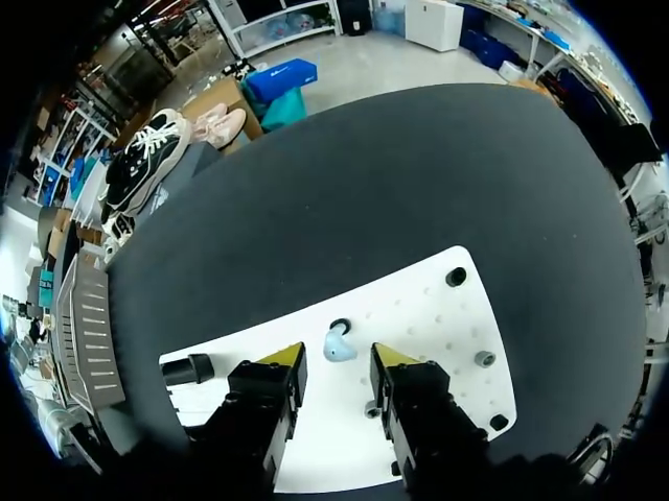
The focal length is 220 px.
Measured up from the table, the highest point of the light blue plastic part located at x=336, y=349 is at 0.04 metres.
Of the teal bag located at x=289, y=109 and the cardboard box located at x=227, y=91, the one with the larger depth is the teal bag.
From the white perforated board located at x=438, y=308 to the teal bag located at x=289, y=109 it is 1.05 metres.
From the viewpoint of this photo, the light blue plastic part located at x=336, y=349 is 0.10 metres away.
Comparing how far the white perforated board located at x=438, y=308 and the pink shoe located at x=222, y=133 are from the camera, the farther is the pink shoe.
